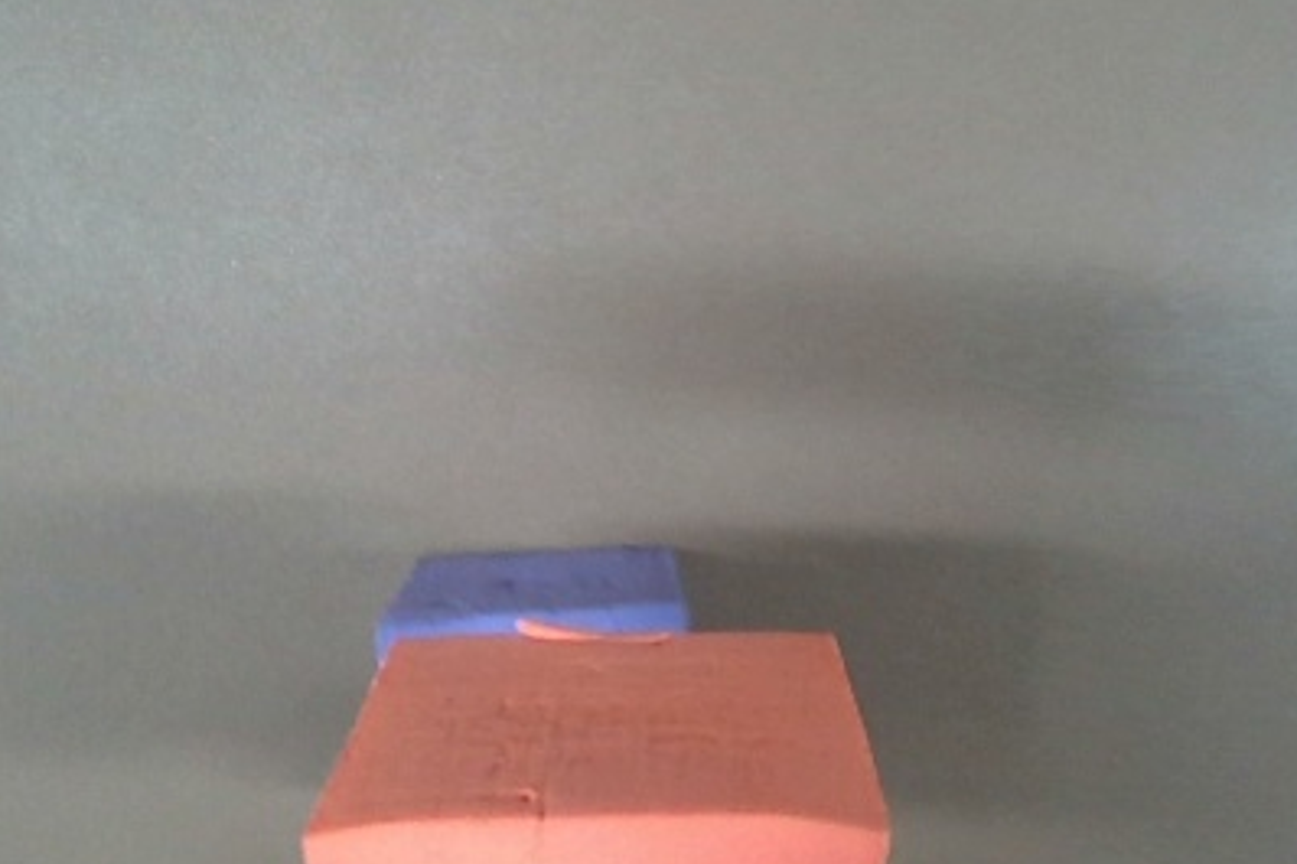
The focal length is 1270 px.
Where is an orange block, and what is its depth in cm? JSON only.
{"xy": [597, 833], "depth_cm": 12.8}
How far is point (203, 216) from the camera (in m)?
0.294
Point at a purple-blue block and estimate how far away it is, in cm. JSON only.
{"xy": [536, 598], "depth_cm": 27.0}
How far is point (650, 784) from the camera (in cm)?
13.4
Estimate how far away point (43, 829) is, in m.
0.320
